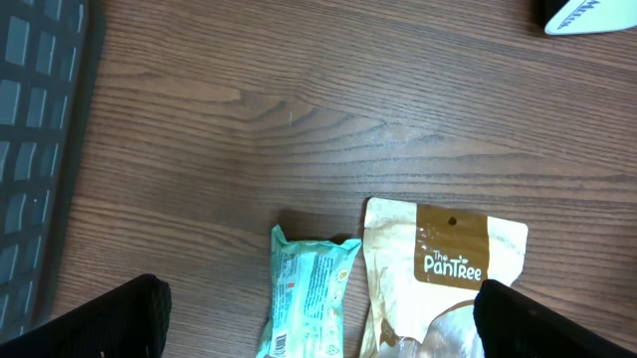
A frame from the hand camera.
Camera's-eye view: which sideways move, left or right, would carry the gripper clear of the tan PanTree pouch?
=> left
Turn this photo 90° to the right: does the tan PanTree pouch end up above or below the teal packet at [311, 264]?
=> below
